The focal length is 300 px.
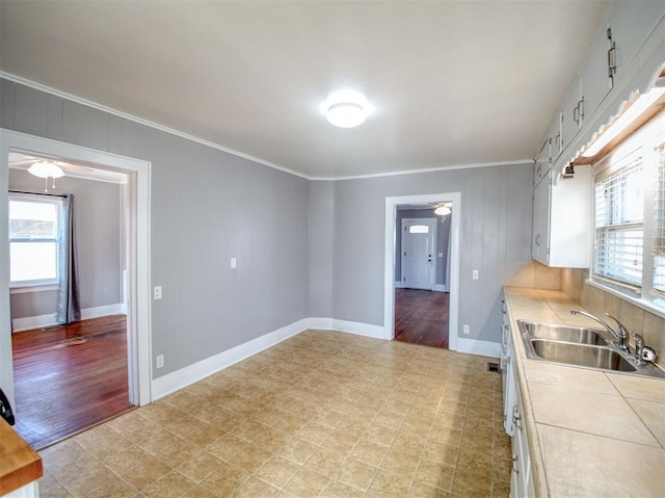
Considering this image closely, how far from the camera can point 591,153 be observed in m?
2.02

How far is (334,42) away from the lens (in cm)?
154

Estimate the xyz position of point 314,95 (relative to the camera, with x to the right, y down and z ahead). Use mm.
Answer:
(-127, -1074, 2100)

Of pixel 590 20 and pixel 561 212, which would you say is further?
pixel 561 212

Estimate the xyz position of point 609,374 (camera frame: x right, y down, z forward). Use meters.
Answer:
(1.26, 0.57, 1.37)

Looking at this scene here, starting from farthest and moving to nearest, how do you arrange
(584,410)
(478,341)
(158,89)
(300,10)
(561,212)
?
(478,341)
(561,212)
(158,89)
(300,10)
(584,410)

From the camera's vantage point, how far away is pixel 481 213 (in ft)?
13.1

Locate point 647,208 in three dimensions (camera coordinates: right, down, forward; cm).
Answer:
(161, -21, 153)

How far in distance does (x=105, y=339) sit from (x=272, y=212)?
3.22 m

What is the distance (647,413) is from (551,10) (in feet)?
5.41

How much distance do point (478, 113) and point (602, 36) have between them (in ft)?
3.48

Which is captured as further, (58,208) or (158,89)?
(58,208)

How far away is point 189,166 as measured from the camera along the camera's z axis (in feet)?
10.1

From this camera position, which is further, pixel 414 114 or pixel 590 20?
pixel 414 114

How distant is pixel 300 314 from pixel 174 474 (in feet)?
9.98

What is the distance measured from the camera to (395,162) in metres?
3.96

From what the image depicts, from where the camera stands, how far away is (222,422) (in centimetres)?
249

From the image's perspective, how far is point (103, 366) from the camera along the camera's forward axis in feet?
11.7

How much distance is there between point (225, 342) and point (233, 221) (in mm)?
1431

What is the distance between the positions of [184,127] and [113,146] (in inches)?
23.8

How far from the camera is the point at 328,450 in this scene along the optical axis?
2.18 metres

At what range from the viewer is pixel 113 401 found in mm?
2787

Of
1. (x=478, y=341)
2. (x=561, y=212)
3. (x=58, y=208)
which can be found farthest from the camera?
(x=58, y=208)
